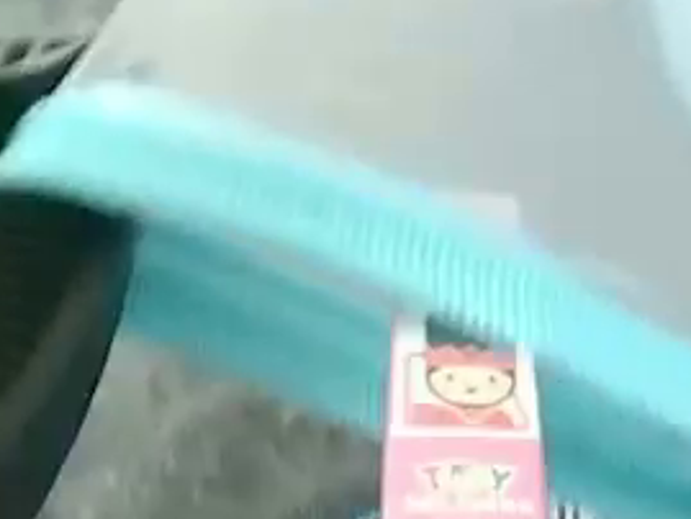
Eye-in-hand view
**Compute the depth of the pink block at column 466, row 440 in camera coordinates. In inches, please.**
4.7 in

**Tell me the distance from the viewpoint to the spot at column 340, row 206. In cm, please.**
14.2 cm

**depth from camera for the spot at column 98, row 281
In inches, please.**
5.6 in

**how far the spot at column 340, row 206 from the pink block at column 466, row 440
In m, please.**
0.036 m

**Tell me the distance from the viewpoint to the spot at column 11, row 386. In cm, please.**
12.6 cm

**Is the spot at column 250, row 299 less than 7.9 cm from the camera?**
No

